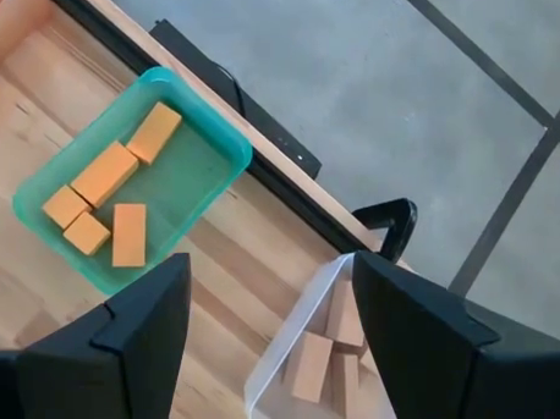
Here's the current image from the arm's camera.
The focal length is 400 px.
Looking at this image, is the plain wood block at (x=308, y=358) placed to the right or the left of the orange bar block at (x=128, y=243)?
Right

left or right: which way does the plain wood block at (x=308, y=358) go to reach the teal bin at (x=204, y=155)?
Left

Which vertical direction in the image takes the gripper away from the plain wood block at (x=308, y=358), down or up?
Up

Down or up in the picture: which way must the teal bin at (x=204, y=155) go to end up at the orange bar block at (x=128, y=243)?
Down

